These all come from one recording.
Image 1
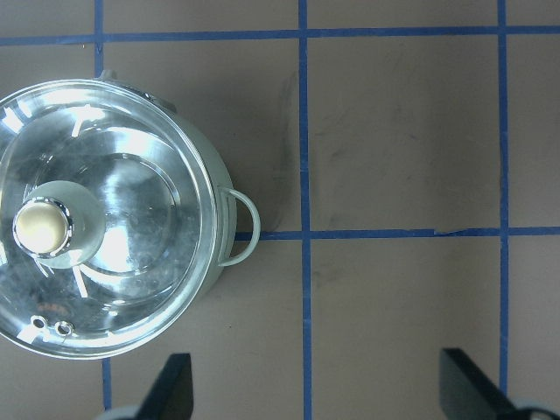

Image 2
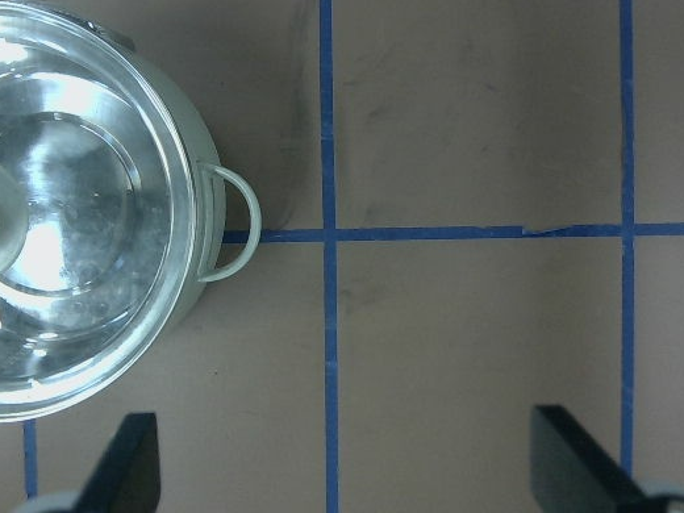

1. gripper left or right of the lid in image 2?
Right
